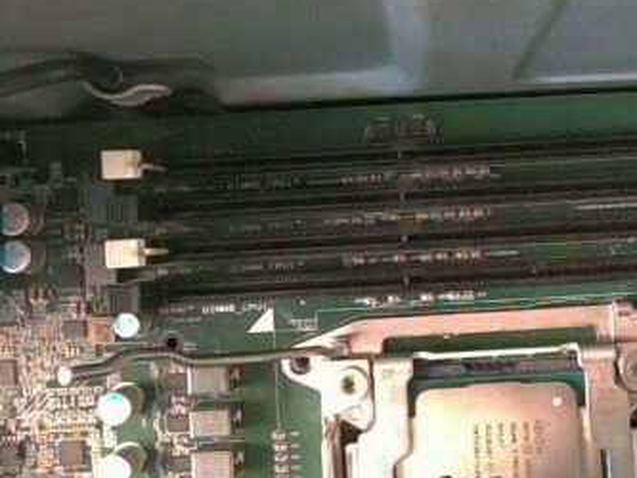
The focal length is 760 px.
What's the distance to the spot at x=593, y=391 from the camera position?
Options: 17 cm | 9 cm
17 cm

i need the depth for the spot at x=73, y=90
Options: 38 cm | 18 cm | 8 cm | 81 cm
18 cm

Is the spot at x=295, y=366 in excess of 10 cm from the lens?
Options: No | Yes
Yes

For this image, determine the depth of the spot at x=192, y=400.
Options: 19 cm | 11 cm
19 cm

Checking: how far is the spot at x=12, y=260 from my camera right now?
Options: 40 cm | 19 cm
19 cm

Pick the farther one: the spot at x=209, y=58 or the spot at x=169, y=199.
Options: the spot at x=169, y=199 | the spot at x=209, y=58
the spot at x=169, y=199

